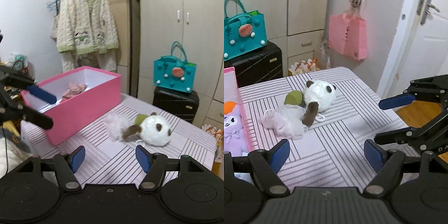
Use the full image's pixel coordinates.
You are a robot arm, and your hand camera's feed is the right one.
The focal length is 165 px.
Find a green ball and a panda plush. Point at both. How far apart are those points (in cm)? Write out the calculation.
Green ball: pixel (293, 98), depth ≈ 36.9 cm
Panda plush: pixel (321, 96), depth ≈ 35.0 cm
Offset across the image ≈ 6.4 cm
Depth offset = 36.9 - 35.0 = 1.9 cm
Straight-line distance = √(offset across the image² + depth offset²) = √(6.4² + 1.9²) = 6.7 cm
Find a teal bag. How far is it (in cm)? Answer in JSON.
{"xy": [240, 34], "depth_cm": 68.9}
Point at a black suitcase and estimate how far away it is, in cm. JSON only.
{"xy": [257, 64], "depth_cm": 84.5}
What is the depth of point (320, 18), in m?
1.17
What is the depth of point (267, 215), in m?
0.04
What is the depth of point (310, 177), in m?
0.27
